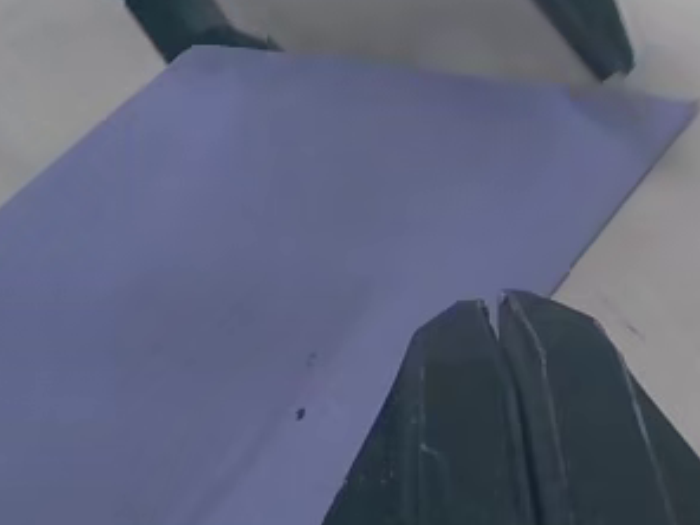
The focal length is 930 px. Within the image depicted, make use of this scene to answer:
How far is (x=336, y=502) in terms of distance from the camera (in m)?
0.073

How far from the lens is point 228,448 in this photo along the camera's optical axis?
0.152 metres

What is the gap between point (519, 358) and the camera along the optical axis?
0.078 metres

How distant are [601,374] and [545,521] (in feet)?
0.053

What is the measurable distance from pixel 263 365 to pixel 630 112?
87mm

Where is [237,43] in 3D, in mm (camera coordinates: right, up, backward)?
(-26, 50, -214)

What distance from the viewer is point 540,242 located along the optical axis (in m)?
0.163

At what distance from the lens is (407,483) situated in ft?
0.217

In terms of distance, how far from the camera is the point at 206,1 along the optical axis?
20.8cm

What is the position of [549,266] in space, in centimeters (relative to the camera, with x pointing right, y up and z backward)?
(3.5, -0.1, -15.9)

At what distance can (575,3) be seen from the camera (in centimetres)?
16.6

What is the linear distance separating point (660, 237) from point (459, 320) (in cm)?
8.7

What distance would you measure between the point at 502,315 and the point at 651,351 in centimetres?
6.8

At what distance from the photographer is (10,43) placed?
27.5cm

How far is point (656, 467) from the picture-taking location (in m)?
0.068

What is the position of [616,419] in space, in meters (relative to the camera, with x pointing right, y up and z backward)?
(0.021, -0.012, -0.071)
